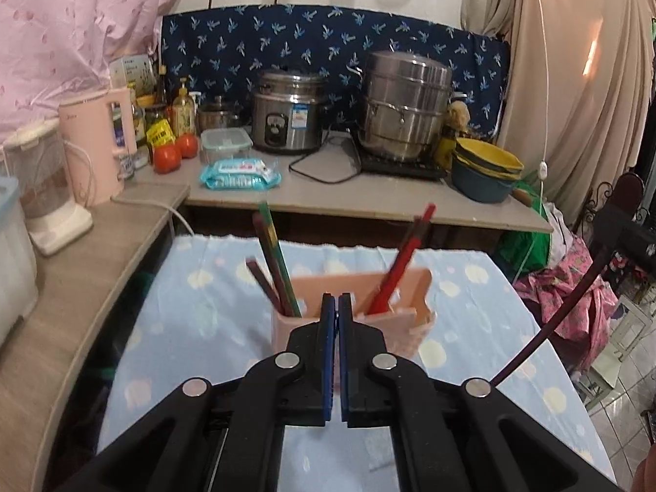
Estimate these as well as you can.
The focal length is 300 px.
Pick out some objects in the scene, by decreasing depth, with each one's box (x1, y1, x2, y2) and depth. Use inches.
yellow plastic basin: [456, 138, 524, 174]; 36.3 in
silver rice cooker: [251, 70, 326, 154]; 33.1 in
red tomato: [176, 134, 199, 158]; 32.1 in
clear plastic container: [199, 128, 253, 165]; 30.7 in
red tomato: [153, 144, 181, 174]; 28.4 in
blue wet wipes pack: [199, 158, 281, 191]; 27.7 in
pink electric kettle: [59, 88, 137, 206]; 17.9 in
red stick: [366, 204, 436, 315]; 12.7 in

